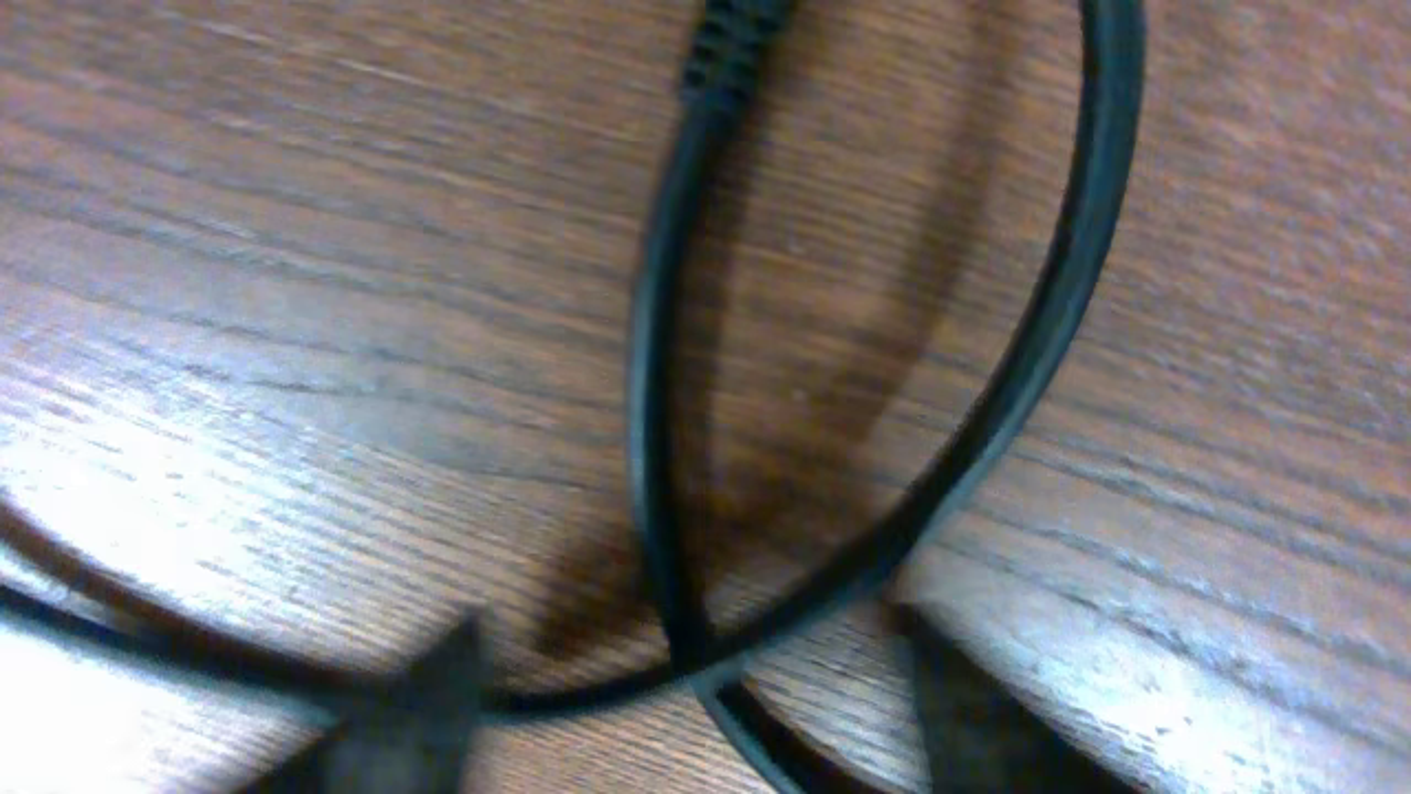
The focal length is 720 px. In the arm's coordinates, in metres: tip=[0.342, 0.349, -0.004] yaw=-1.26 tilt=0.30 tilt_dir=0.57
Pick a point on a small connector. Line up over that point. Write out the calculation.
Small connector: pixel (728, 78)
Going straight down, the gripper lands at: (700, 643)
Error right in the picture ≈ 0.003 m
Error up in the picture ≈ 0.074 m
Picture right, in the arm's axes = (cos(yaw), sin(yaw)) = (cos(-1.26), sin(-1.26)) = (0.306, -0.952)
Picture up, in the arm's axes = (-sin(yaw), cos(yaw)) = (0.952, 0.306)
Move = error right × picture right + error up × picture up = 0.003 × (0.306, -0.952) + 0.074 × (0.952, 0.306) = (0.071, 0.020) m
Target = tip + move = (0.342, 0.349) + (0.071, 0.020) = (0.413, 0.369) m
Length of the move = √(0.071² + 0.020²) = 0.074 m
Lined up before the move (within 0.02 m)? 0.074 ≥ 0.02, so no
